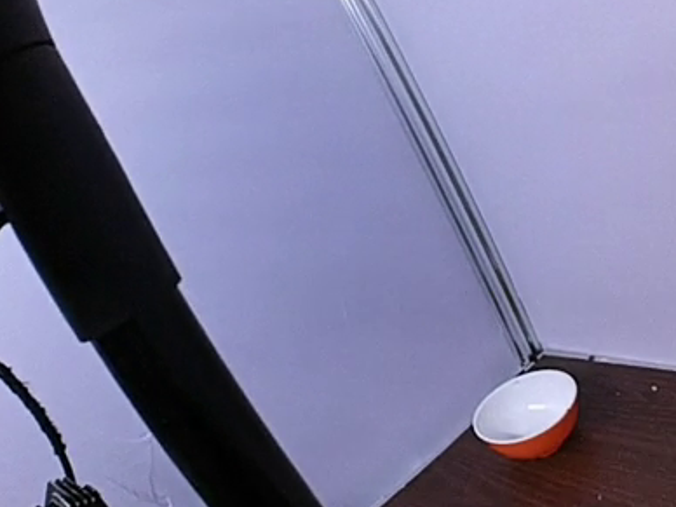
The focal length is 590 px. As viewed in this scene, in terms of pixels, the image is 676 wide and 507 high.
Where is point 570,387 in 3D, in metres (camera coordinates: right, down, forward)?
(0.241, 0.142, 0.574)

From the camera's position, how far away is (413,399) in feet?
2.458

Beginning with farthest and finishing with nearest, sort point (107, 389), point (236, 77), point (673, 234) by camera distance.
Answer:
point (236, 77) > point (107, 389) > point (673, 234)

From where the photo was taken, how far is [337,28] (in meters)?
0.707

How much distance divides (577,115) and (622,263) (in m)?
0.173

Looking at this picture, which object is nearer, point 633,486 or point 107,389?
point 633,486

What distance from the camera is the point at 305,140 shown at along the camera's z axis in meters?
0.689

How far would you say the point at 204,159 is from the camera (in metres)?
0.635

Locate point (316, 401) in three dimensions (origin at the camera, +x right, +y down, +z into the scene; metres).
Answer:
(-0.027, 0.176, 0.690)

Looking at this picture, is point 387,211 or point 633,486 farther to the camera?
point 387,211

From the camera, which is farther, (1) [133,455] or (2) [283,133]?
(2) [283,133]

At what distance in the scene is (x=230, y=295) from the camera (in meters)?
0.648

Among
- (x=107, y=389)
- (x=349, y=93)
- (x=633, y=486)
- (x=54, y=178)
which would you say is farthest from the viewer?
(x=349, y=93)

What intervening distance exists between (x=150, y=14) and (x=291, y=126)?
0.692 feet

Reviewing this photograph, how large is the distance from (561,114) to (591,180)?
77 mm

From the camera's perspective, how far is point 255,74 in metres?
0.660

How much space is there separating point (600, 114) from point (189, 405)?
21.19 inches

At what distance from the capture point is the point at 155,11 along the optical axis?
0.606 meters

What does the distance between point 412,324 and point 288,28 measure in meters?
0.401

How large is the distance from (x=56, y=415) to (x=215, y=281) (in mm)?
229

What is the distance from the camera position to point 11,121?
0.269 feet

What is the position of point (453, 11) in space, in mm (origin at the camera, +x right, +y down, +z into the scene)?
(127, -272, 615)

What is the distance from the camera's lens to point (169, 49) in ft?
2.020
